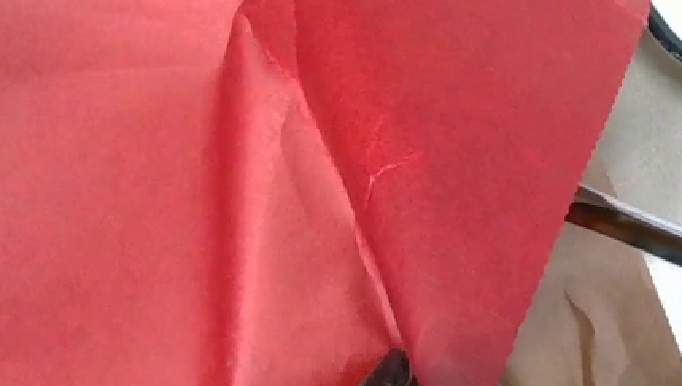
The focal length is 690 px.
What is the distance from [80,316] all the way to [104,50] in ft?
0.272

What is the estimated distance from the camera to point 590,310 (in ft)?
0.721

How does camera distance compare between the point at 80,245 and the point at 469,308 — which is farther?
the point at 80,245

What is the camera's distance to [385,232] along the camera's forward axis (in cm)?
14.3

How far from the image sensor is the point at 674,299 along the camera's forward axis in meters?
0.279

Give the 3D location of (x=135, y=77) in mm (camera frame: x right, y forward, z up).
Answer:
(-61, 228, 35)

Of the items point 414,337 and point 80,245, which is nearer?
point 414,337

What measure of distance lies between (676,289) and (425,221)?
0.641ft

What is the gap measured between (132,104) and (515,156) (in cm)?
13.8

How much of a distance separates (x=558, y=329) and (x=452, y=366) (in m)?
0.110

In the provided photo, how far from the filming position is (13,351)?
236mm

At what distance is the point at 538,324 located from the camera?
223 millimetres

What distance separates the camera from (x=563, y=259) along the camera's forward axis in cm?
22.7

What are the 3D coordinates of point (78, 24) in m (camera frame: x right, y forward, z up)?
(-0.078, 0.233, 0.051)

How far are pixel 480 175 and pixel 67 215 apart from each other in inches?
5.86

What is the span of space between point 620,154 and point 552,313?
94 mm

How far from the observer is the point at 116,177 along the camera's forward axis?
0.749 ft

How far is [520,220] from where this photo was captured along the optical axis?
12.7 cm

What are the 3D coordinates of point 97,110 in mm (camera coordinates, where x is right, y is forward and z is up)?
(-73, 231, 25)

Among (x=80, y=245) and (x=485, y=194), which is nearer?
(x=485, y=194)

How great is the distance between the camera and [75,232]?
23.1 centimetres
